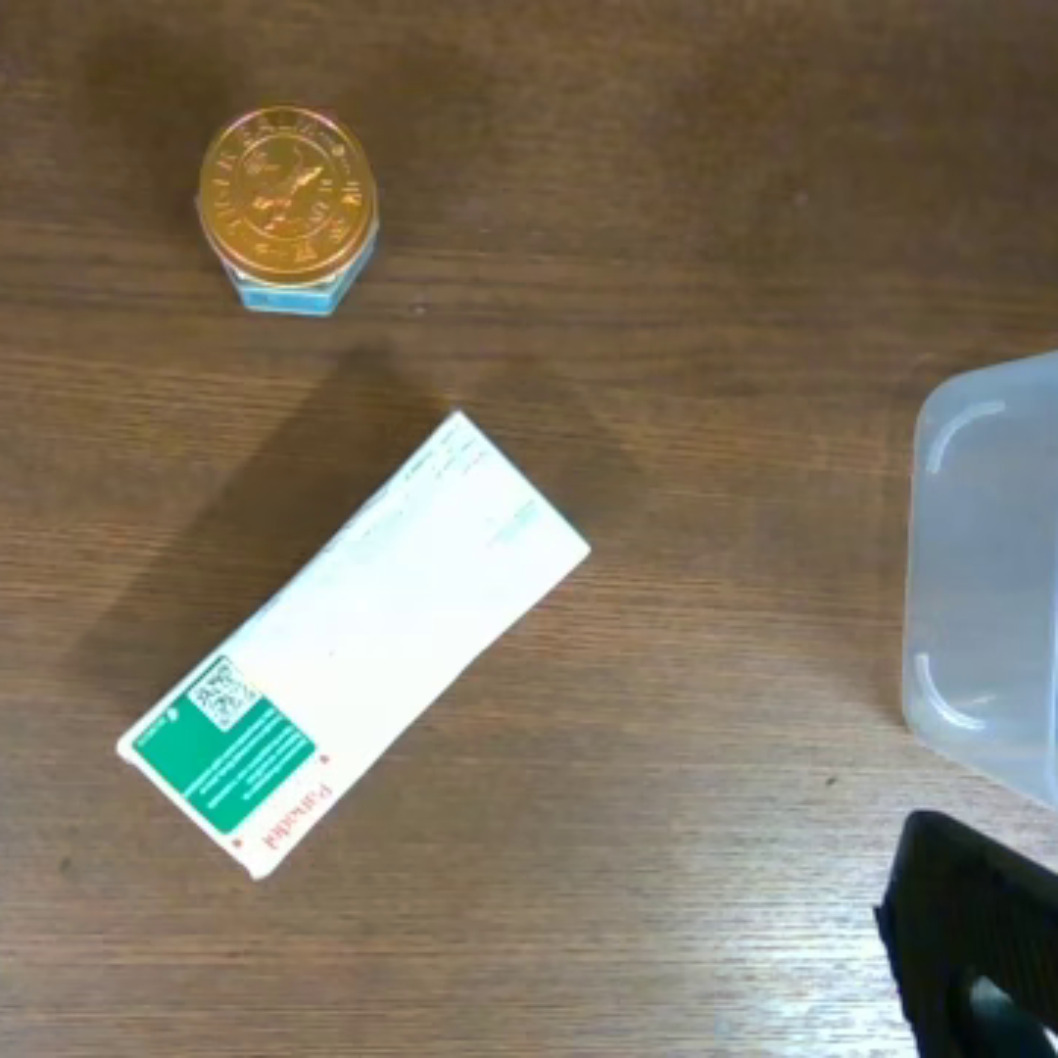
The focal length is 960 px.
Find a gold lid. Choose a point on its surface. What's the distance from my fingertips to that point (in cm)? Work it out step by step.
Where the fingertips would meet: pixel (427, 870), depth ≈ 9.5 cm
Gold lid: pixel (286, 195), depth ≈ 21.4 cm
Ahead = object depth - fingertip depth = 21.4 - 9.5 = 11.9 cm
Right of the fingertips ≈ -3.3 cm
Down from the fingertips ≈ -10.9 cm
Straight-line distance = √(ahead² + right² + down²) = √(11.9² + (-3.3)² + (-10.9)²) = 16.5 cm
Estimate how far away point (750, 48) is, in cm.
27.9
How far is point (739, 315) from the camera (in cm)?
28.0
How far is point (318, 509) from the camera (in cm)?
26.8
